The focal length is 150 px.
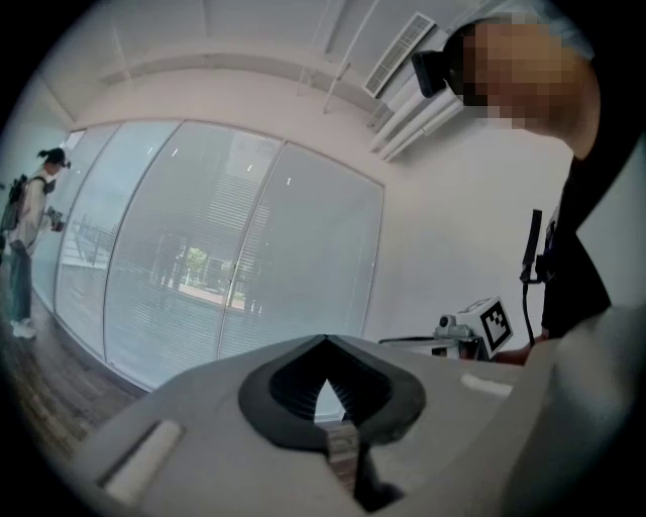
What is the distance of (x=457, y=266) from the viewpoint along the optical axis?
2.518ft

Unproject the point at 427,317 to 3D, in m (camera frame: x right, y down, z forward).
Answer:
(0.654, 0.383, 0.835)

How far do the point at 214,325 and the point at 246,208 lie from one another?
0.813 metres

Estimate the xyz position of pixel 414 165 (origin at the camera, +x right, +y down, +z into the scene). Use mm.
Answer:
(876, -916, 1240)

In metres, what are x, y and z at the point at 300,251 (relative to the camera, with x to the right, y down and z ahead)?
(-0.175, -0.042, 1.058)

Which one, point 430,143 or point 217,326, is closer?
point 217,326

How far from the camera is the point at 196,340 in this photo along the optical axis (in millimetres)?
746

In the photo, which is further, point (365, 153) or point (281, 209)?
point (365, 153)

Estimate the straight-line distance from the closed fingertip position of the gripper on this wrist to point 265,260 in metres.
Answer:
0.952

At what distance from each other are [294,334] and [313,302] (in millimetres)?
262

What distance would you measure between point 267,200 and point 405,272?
45.00 inches

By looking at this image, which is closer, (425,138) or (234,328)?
(234,328)

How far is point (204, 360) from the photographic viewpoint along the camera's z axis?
29.12 inches

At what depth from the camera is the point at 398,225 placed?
1.232 m

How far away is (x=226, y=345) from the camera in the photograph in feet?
2.669

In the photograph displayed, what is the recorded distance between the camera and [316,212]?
1.135m

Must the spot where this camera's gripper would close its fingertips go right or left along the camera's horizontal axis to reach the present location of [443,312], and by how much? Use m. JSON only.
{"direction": "right", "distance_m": 0.708}

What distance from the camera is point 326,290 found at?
108.8cm

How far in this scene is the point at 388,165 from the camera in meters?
1.468

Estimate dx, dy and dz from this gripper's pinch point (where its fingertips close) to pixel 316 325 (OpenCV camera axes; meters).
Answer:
(-0.071, 0.430, 0.921)

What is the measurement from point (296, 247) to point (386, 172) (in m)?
1.258

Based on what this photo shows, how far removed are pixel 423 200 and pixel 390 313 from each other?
3.134 feet

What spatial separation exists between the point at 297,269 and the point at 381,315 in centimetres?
73.8

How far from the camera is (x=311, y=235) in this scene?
43.27 inches

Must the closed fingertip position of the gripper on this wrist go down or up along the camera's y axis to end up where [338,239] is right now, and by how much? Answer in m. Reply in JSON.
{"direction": "up", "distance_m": 0.194}
